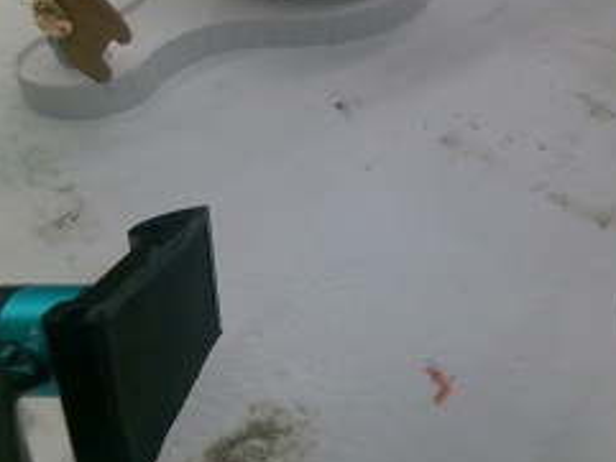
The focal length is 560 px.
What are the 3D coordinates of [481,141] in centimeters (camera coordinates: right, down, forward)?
(7.4, -3.8, 23.0)

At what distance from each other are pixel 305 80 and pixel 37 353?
212mm

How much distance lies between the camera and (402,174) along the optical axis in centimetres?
21.7

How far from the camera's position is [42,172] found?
22.7 cm

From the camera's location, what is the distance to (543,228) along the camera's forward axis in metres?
0.193

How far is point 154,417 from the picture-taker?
0.084m

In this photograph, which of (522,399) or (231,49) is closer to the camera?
(522,399)

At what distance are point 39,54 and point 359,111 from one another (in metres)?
0.146

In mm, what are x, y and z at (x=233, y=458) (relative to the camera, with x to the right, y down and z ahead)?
(-18, 57, 142)

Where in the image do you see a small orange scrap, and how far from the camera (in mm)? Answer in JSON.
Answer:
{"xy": [440, 384], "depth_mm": 152}

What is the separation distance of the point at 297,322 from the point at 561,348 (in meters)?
0.079

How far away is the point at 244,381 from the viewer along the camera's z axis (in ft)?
0.516

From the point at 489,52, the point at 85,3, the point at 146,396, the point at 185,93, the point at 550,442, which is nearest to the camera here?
the point at 146,396

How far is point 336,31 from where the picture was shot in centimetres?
29.2

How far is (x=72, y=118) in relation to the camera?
25.1cm

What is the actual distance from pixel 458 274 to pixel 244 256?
7.2 centimetres

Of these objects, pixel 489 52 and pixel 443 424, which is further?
pixel 489 52

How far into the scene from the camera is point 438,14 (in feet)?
1.044
